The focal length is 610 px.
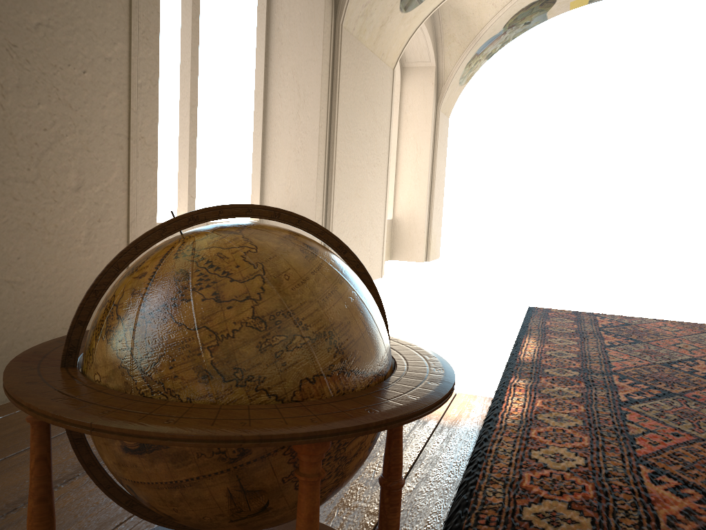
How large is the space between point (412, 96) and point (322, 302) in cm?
1582

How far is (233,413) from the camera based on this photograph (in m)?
1.35

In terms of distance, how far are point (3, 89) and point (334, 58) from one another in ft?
20.2

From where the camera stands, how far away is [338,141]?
31.7 feet

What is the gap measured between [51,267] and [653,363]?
5.62 meters

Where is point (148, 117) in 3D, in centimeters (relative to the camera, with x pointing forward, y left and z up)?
(542, 181, 141)

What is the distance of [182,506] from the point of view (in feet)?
5.02

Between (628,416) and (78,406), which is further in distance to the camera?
(628,416)

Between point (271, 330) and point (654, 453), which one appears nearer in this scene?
point (271, 330)

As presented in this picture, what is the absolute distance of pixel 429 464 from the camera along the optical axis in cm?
352

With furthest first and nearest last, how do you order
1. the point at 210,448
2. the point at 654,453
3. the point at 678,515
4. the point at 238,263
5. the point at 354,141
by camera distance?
the point at 354,141
the point at 654,453
the point at 678,515
the point at 238,263
the point at 210,448

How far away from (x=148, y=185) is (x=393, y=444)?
13.7 ft

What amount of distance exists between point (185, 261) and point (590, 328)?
24.1ft

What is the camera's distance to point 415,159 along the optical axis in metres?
16.6

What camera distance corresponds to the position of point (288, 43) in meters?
9.16

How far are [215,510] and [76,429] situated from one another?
1.40 ft

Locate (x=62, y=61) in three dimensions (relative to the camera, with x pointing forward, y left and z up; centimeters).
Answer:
(435, 207, 153)

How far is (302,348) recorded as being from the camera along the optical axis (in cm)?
149

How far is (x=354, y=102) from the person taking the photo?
1019 centimetres

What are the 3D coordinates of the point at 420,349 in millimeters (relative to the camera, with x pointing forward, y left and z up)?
(2067, -230, -244)

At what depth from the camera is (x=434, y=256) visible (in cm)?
1792

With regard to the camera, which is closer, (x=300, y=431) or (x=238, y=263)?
(x=300, y=431)

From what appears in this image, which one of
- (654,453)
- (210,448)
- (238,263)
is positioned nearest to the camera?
(210,448)
